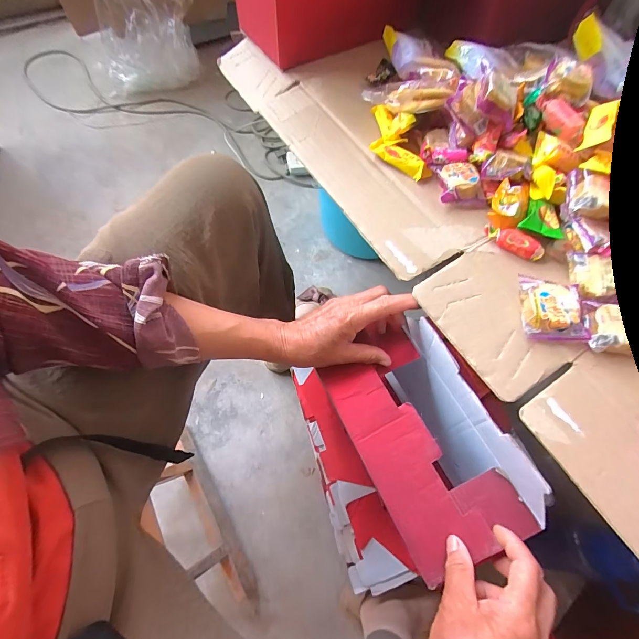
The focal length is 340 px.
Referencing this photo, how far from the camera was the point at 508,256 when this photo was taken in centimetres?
34.7

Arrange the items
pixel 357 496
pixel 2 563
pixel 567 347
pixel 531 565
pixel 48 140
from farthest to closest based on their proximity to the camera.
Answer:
pixel 48 140 → pixel 357 496 → pixel 567 347 → pixel 531 565 → pixel 2 563

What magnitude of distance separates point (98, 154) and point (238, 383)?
923 mm

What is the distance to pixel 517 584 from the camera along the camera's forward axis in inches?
10.16

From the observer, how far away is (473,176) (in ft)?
1.192

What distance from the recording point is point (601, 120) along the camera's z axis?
0.328 metres

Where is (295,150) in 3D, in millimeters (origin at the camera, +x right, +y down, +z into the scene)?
(-31, -216, 432)

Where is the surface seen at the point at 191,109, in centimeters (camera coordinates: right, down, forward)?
(-43.9, -72.1, 116.2)

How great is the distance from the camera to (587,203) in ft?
1.027

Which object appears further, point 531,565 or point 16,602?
point 531,565

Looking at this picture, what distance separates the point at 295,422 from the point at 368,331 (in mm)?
389

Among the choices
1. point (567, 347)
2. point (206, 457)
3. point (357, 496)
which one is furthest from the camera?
point (206, 457)

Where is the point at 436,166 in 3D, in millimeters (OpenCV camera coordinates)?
(131, -172, 379)

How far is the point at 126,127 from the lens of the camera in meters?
1.112

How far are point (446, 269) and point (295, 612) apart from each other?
2.088ft

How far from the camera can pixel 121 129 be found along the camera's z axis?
110.9 cm

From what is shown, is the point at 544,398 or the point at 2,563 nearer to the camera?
the point at 2,563

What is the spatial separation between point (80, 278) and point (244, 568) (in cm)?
58.3

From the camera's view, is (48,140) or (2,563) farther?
(48,140)

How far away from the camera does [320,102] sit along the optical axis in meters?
0.459

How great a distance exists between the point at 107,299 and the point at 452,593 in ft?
1.193

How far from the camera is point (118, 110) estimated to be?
112.4 cm

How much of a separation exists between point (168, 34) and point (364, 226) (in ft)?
3.951
